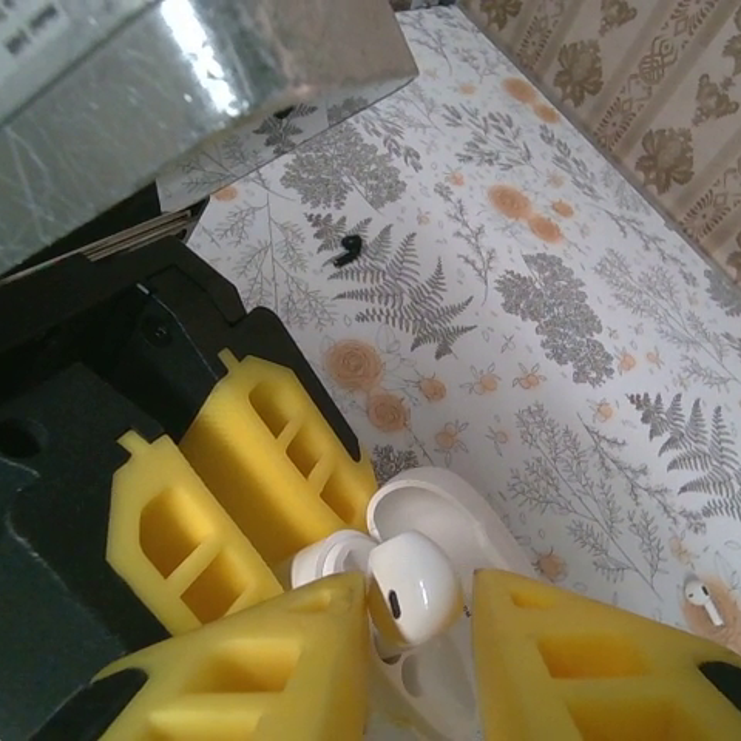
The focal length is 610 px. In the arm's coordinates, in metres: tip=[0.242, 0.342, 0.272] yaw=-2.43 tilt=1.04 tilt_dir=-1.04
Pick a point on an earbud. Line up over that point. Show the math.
Earbud: pixel (416, 587)
Where the gripper would land: (419, 599)
Gap right in the picture ≈ -0.004 m
Gap up in the picture ≈ 0.000 m
Picture right, in the arm's axes = (cos(yaw), sin(yaw)) = (cos(-2.43), sin(-2.43)) = (-0.757, -0.653)
Picture up, in the arm's axes = (-sin(yaw), cos(yaw)) = (0.653, -0.757)
Move = gap right × picture right + gap up × picture up = -0.004 × (-0.757, -0.653) + 0.000 × (0.653, -0.757) = (0.003, 0.003) m
Target = tip + move = (0.242, 0.342) + (0.003, 0.003) = (0.245, 0.345) m
Distance to move = √(0.003² + 0.003²) = 0.004 m
Already lined up (within 0.02 m)? 0.004 < 0.02, so yes
